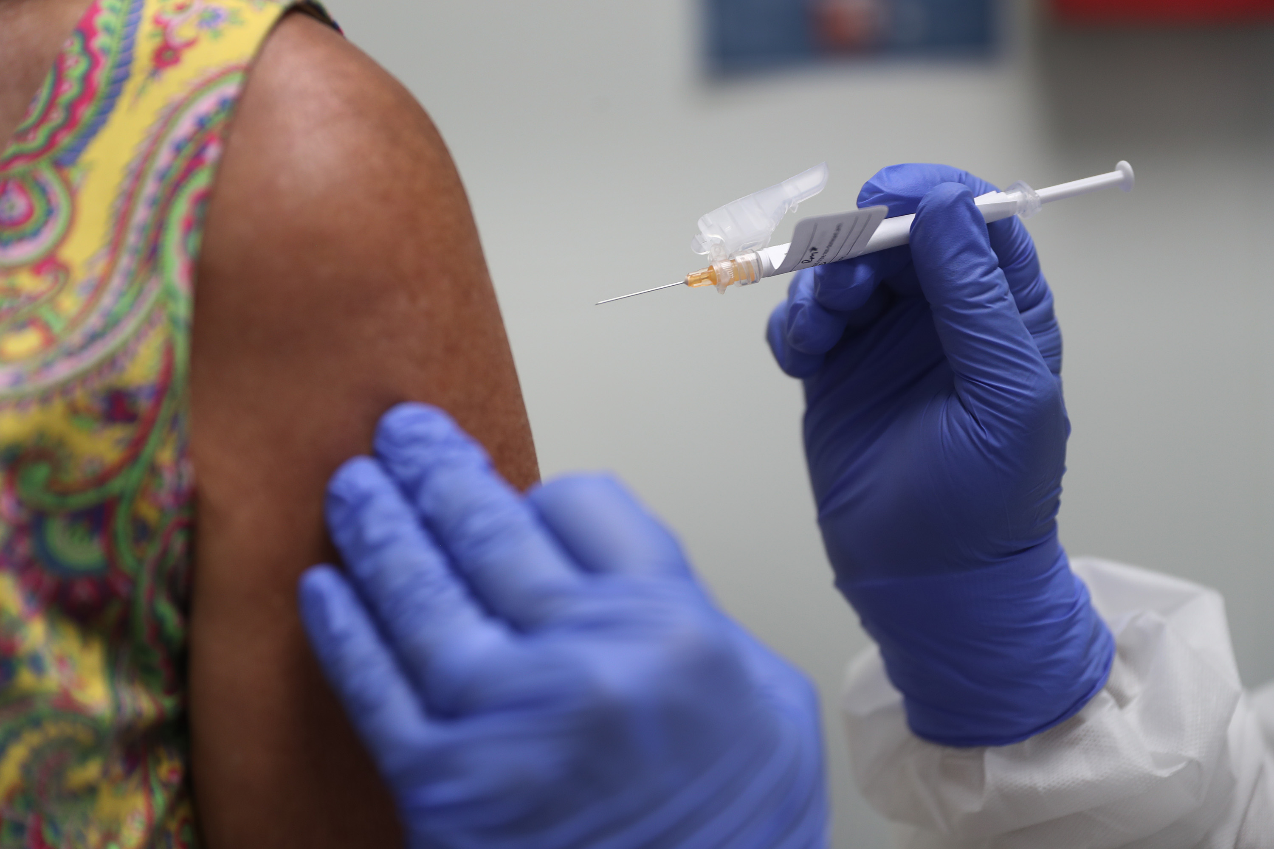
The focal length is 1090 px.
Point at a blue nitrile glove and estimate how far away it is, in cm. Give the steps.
Pixel: (947, 461)
Edges: (896, 166), (998, 741)
Size in pixels = √((998 - 896)² + (741 - 166)²) = 584 px
Real size ≈ 15.8 cm
Depth = focal length · real size / size in pixels = 1090 · 15.8 / 584 = 29.5 cm
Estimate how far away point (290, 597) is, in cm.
20.6
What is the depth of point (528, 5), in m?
0.40
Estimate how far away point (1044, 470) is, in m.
0.28
